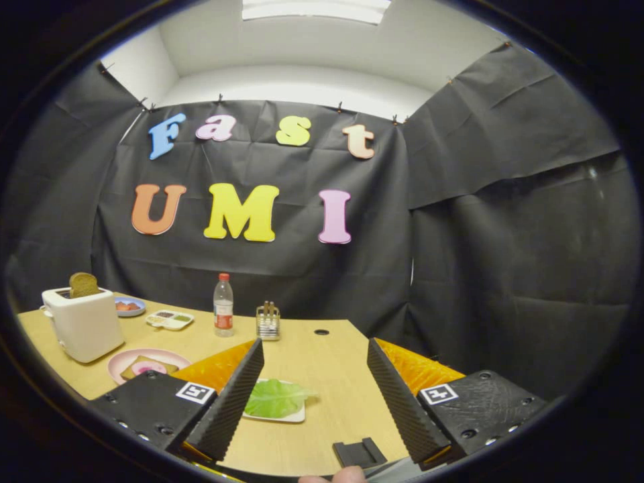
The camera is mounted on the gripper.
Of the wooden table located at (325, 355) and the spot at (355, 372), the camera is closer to the spot at (355, 372).
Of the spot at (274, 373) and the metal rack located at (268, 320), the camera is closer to the spot at (274, 373).
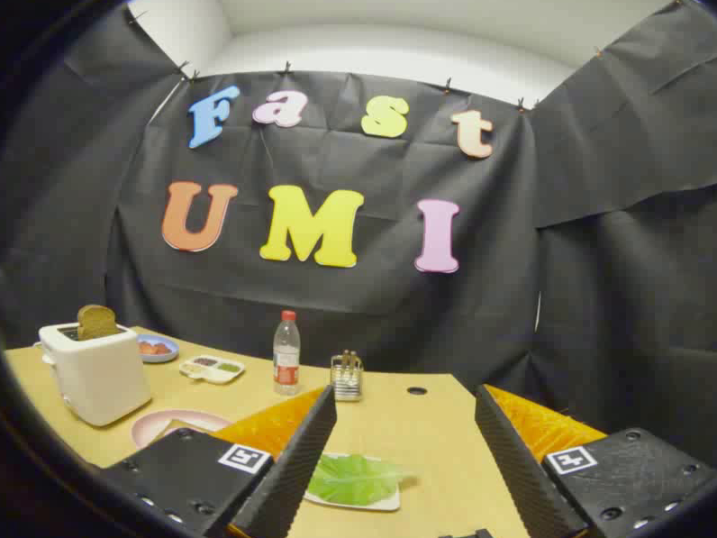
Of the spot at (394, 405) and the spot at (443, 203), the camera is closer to the spot at (394, 405).
